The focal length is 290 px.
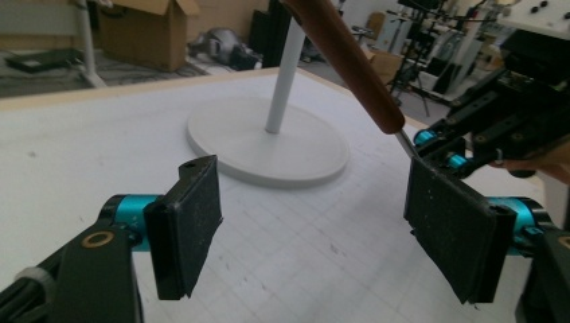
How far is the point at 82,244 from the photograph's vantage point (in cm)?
6.1

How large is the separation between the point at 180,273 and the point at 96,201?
8.22 inches

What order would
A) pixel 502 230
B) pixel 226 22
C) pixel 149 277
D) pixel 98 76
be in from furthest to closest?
pixel 226 22 → pixel 98 76 → pixel 149 277 → pixel 502 230

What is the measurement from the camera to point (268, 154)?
332 millimetres

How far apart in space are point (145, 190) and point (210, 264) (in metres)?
0.097

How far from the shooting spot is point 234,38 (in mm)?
2389

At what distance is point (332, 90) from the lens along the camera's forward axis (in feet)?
2.022

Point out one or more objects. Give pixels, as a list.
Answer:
- handle (343,61)

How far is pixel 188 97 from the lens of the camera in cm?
43.3

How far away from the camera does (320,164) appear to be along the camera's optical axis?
337mm

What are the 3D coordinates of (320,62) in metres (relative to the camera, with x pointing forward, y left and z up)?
(3.382, -0.411, 1.148)

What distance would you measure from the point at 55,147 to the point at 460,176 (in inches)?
14.16

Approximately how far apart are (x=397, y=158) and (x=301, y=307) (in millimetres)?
288

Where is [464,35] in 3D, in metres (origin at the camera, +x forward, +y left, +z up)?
(3.108, -1.925, 1.352)

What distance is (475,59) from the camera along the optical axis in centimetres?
331.8

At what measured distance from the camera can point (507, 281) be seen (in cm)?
26.5

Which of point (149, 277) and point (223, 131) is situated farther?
point (223, 131)

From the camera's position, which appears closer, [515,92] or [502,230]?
[502,230]
